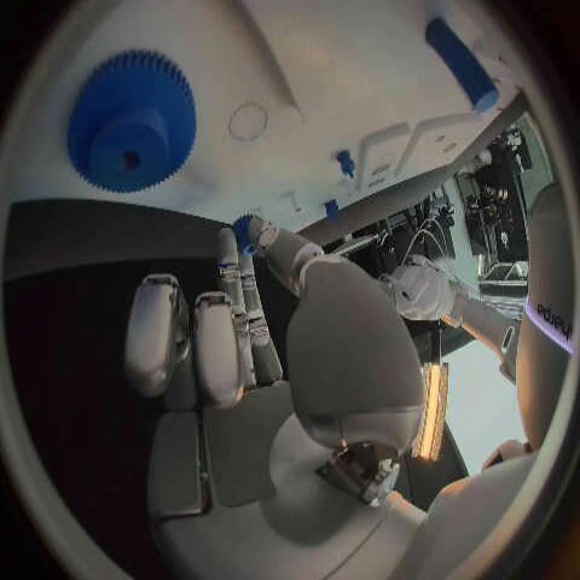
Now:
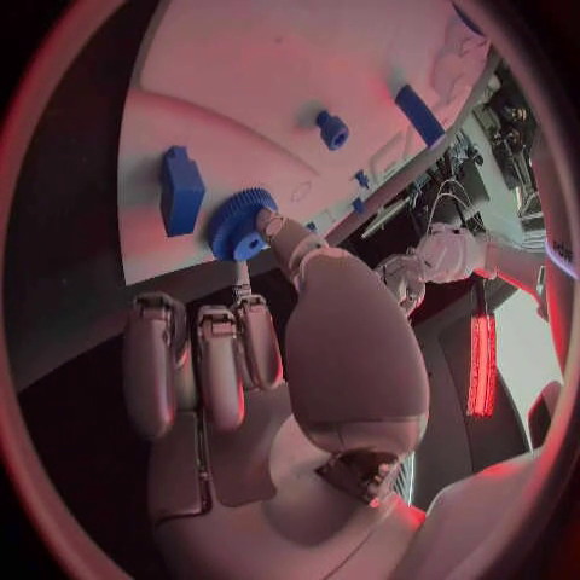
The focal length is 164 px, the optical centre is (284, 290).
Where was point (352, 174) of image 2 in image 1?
[335, 150]
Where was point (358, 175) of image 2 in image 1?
[342, 157]
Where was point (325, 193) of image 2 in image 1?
[294, 158]
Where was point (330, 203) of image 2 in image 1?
[298, 183]
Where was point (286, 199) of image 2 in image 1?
[227, 125]
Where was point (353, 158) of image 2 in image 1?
[344, 113]
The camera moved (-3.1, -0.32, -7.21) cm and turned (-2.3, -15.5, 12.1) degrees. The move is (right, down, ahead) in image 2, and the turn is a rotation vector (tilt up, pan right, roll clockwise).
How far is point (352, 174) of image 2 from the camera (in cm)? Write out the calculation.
Same point in image 1: (335, 150)
Lens distortion: too large to triangulate
Depth ≈ 17.9 cm
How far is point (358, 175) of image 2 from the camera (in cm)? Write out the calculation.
Same point in image 1: (342, 157)
Lens distortion: too large to triangulate
Depth ≈ 18.6 cm
